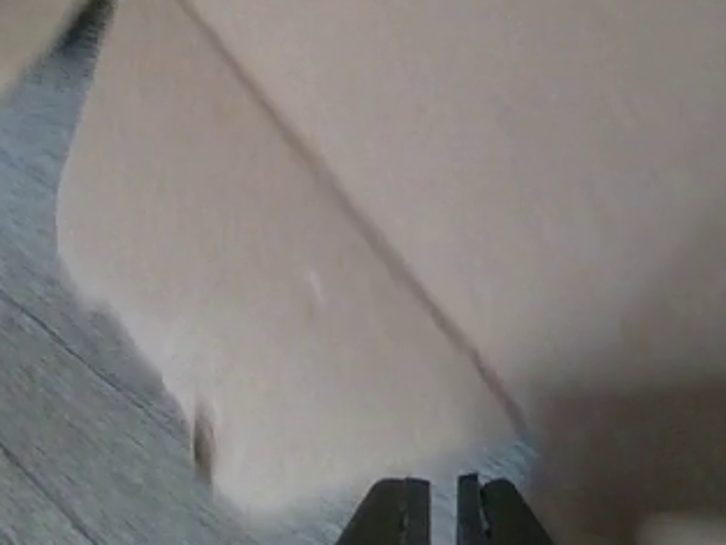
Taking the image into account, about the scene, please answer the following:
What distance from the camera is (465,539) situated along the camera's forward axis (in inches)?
3.33

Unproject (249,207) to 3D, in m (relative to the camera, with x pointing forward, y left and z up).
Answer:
(0.132, 0.016, 0.010)

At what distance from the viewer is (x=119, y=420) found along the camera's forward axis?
0.176 metres

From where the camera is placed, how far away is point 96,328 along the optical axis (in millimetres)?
177

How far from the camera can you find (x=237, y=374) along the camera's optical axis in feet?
0.468

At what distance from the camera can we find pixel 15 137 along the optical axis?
189 millimetres

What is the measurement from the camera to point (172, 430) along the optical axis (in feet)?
0.530

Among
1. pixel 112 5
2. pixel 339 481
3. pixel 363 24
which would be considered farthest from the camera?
pixel 112 5

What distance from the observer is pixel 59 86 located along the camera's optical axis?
171mm

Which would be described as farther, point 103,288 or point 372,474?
point 103,288

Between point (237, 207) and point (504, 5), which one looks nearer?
point (504, 5)

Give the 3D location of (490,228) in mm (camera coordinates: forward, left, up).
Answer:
(99, -14, 5)

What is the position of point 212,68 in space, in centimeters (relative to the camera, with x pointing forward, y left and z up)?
(13.2, 2.2, 3.0)

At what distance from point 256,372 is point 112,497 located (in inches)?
2.46

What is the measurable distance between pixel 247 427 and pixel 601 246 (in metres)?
0.073

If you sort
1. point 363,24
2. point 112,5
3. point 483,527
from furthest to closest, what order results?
point 112,5
point 363,24
point 483,527

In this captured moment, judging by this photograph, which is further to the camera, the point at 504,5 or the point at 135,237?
the point at 135,237

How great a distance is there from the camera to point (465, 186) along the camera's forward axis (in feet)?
0.328

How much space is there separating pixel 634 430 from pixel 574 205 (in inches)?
0.92

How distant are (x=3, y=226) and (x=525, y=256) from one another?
14.1 cm

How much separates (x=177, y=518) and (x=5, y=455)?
0.249 ft

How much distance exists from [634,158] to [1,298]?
0.164 m

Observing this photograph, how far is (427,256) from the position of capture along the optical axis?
10.7 centimetres
